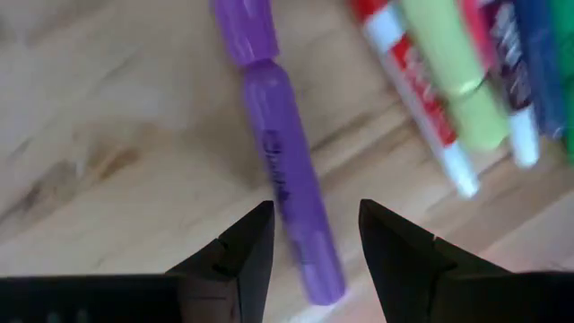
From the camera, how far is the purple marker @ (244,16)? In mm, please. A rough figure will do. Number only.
90
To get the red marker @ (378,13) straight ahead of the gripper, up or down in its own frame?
up
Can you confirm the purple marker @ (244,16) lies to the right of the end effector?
no
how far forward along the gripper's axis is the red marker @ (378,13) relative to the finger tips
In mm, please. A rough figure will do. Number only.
13
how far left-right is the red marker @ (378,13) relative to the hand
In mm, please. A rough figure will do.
18 right
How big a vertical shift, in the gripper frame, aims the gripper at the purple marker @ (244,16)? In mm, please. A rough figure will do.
66 up
